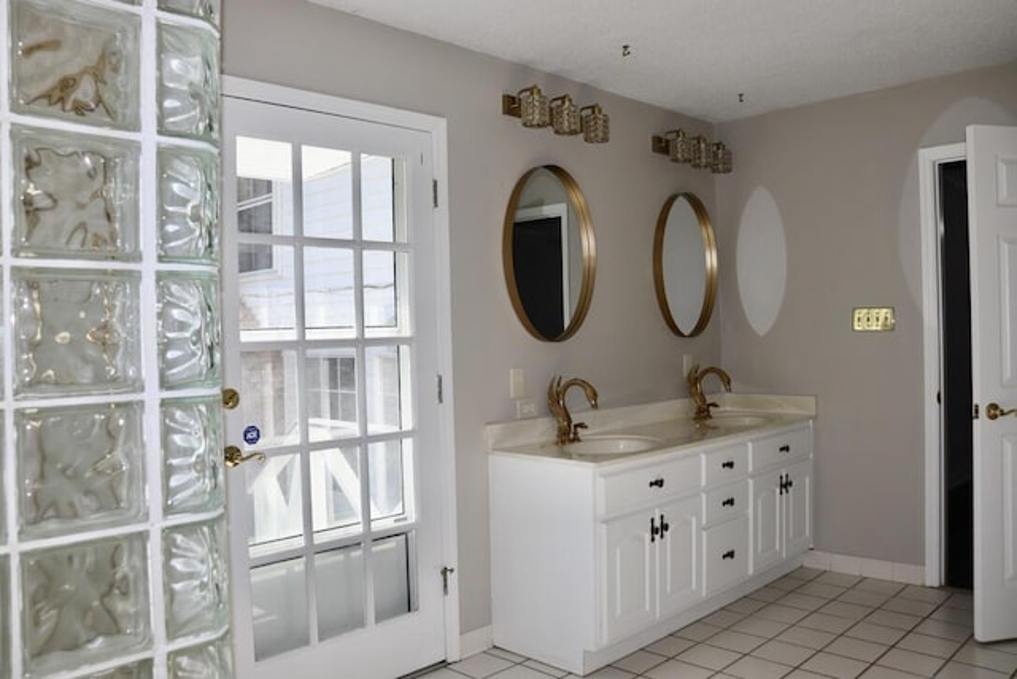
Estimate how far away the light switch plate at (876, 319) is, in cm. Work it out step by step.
Edges: (851, 320), (895, 320)
True size: about 22.3 cm
Size in the image = 895 - 851 = 44 px
Focal length: about 830 px
Depth = focal length * true size / size in the image = 830 * 22.3 / 44 = 420.7 cm
